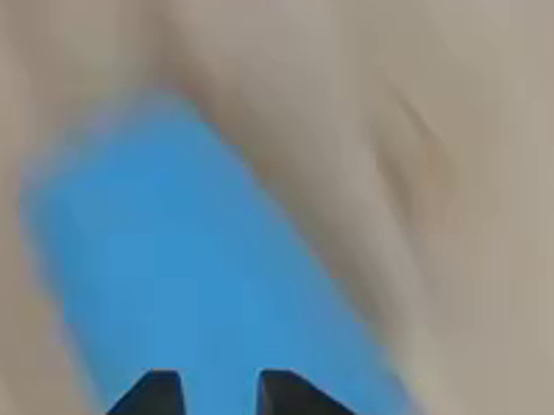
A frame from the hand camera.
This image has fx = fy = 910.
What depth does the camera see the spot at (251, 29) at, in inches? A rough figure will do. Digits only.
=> 10
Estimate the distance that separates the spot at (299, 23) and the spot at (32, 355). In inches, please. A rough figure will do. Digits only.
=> 5
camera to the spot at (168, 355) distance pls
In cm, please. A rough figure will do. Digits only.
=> 22
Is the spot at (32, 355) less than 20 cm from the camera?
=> no
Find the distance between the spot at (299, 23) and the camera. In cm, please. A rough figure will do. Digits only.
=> 26
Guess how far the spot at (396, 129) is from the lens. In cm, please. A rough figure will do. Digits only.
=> 26
